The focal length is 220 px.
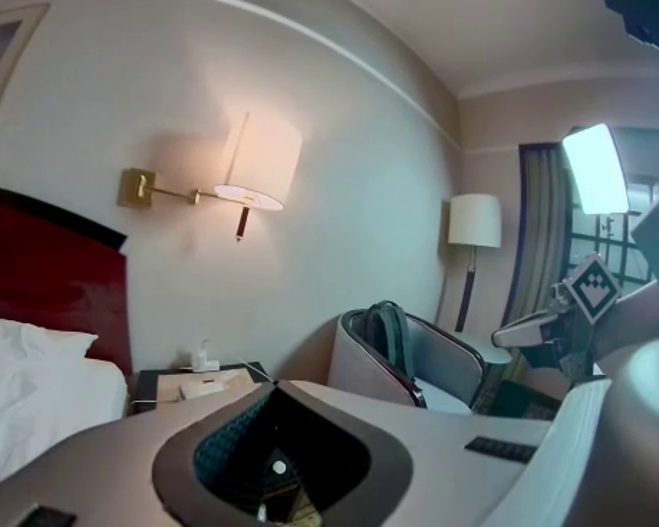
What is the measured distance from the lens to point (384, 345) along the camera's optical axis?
3.290ft

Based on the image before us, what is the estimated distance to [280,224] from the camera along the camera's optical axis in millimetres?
862

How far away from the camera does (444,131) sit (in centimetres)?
165.3

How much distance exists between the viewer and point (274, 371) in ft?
3.209

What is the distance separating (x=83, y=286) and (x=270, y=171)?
0.714 m

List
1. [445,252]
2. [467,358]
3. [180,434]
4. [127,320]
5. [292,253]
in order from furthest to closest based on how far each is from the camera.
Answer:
1. [445,252]
2. [467,358]
3. [292,253]
4. [127,320]
5. [180,434]

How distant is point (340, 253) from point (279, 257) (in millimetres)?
339

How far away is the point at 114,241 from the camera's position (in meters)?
0.477

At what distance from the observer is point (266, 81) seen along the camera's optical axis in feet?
2.334

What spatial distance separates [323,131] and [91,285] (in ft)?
3.641

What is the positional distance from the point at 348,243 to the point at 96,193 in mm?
1068

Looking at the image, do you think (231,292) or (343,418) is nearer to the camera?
(343,418)

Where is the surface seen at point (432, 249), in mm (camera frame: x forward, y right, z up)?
(1719, 818, 114)

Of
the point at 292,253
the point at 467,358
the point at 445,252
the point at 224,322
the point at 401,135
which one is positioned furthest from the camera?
the point at 445,252

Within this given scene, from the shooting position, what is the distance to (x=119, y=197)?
1.550ft

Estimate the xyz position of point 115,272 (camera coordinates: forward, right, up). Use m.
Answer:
(0.489, -0.678, -0.024)

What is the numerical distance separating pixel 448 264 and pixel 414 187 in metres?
0.926

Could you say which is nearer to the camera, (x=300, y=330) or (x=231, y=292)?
(x=231, y=292)

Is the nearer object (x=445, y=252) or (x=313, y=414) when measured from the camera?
(x=313, y=414)

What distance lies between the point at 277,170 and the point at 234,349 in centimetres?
72.8

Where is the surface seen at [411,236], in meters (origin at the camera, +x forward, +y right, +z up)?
(1.480, 0.553, 0.182)

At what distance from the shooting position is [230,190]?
0.624m

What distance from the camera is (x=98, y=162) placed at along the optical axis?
406 mm
